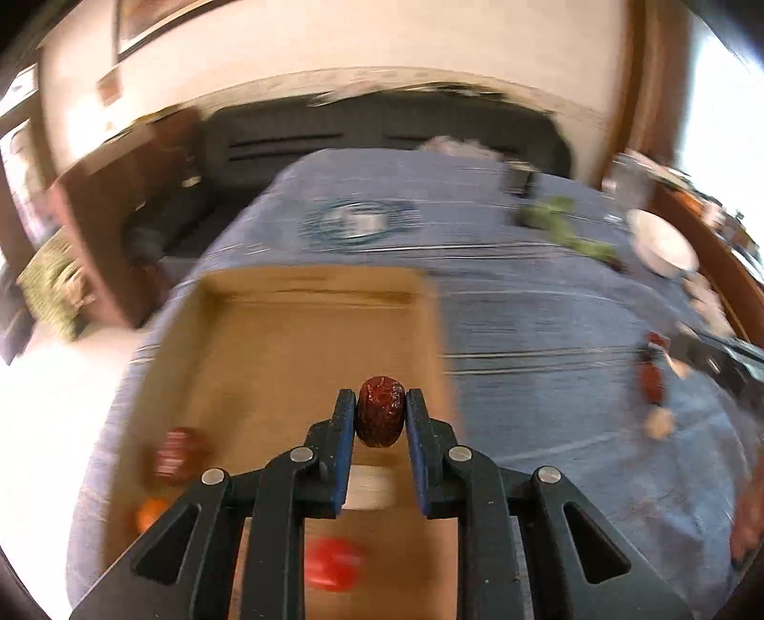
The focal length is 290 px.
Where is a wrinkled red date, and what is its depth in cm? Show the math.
Pixel: (381, 411)
Edges: (378, 448), (383, 375)
Apparent span = √((383 − 378)² + (448 − 375)²) = 73 px
True span ≈ 3.1 cm
Distance = focal length × true span / apparent span = 290 × 3.1 / 73 = 12.3 cm
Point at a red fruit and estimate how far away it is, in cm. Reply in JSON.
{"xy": [332, 565], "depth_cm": 10.5}
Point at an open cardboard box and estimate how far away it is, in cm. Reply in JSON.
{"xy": [287, 334], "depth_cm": 23.2}
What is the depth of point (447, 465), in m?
0.077
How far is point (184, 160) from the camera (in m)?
1.094
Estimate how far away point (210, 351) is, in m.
0.218
